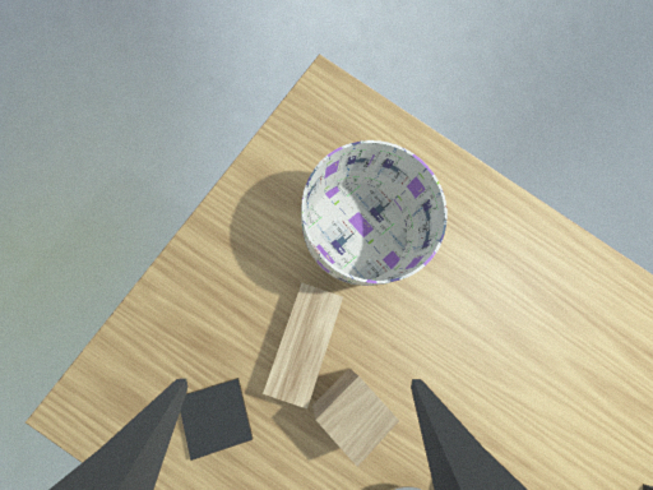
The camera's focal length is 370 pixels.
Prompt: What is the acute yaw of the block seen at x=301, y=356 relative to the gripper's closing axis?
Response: approximately 72°

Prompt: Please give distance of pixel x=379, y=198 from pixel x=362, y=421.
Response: approximately 0.234 metres

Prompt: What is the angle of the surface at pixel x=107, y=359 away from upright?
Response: approximately 90°

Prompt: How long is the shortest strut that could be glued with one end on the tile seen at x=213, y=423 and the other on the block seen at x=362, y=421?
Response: approximately 0.065 metres

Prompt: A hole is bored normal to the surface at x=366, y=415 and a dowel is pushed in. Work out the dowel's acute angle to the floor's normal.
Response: approximately 0°

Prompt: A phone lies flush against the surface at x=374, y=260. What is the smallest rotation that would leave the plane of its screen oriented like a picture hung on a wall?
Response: approximately 90°

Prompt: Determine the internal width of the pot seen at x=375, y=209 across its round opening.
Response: approximately 0.129 metres

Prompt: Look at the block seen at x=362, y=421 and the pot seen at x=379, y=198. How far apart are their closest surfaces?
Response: approximately 0.083 metres

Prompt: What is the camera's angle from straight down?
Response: approximately 12°

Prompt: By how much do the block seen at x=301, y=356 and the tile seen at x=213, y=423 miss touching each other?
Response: approximately 0.023 metres

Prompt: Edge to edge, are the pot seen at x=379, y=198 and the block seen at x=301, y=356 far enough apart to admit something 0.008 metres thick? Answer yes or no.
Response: yes

